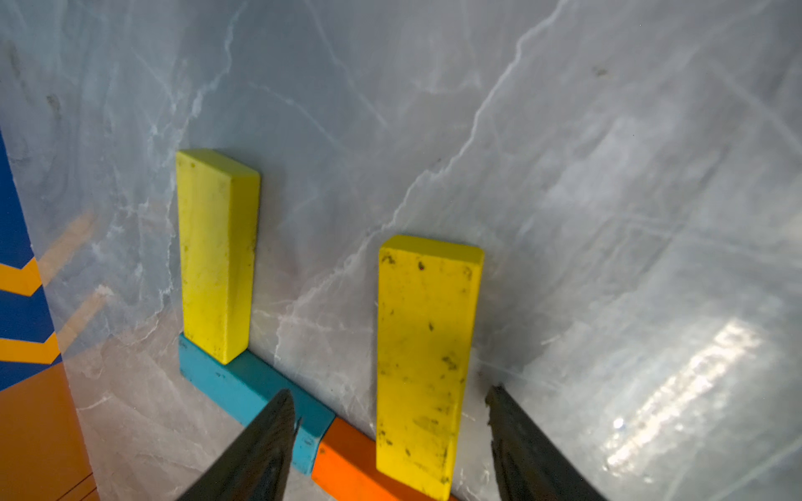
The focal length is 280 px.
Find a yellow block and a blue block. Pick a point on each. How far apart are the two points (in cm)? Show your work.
Yellow block: pixel (430, 272), depth: about 8.0 cm
Blue block: pixel (240, 385), depth: about 13.6 cm
Offset across the image: about 10.1 cm
Depth offset = 13.6 - 8.0 = 5.6 cm
Straight-line distance = sqrt(offset across the image^2 + depth offset^2) = sqrt(10.1^2 + 5.6^2) = 11.5 cm
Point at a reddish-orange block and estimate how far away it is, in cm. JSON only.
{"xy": [346, 475], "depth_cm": 12.5}
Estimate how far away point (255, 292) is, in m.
0.136
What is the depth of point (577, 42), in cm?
6.5
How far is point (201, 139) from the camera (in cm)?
12.1
